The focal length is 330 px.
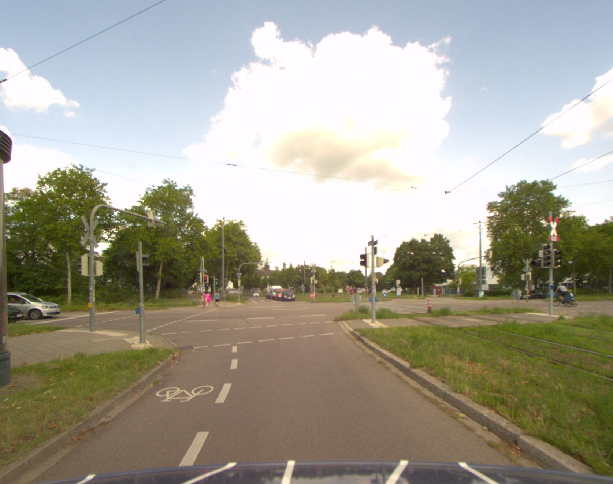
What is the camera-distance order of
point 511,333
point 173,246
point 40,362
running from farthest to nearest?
point 173,246 → point 511,333 → point 40,362

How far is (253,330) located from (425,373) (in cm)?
912

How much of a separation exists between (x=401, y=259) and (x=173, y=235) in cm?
4825

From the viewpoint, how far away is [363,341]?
9.29 metres

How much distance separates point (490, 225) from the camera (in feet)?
185

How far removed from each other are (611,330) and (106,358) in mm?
16072

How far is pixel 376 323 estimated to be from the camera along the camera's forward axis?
47.9ft

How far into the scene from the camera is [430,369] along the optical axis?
6008mm

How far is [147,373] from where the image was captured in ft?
20.6

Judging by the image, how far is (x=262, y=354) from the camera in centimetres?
846

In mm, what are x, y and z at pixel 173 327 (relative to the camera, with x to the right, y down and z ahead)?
(-6184, 3968, 14712)

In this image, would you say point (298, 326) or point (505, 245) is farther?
point (505, 245)

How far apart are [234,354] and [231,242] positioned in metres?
54.3

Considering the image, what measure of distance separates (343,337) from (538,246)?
52.6 meters

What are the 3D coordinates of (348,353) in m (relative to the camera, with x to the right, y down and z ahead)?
(1.05, 2.85, 8.23)

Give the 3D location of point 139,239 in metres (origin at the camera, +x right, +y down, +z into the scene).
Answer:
(-17.86, -0.09, 35.14)

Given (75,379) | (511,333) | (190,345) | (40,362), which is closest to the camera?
(75,379)

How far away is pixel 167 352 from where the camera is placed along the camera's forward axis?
9.25m

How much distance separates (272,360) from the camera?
25.4 feet

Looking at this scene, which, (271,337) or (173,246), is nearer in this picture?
(271,337)

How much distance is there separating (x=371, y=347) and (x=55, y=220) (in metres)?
35.9

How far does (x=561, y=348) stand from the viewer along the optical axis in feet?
28.8

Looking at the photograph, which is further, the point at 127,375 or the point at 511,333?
the point at 511,333
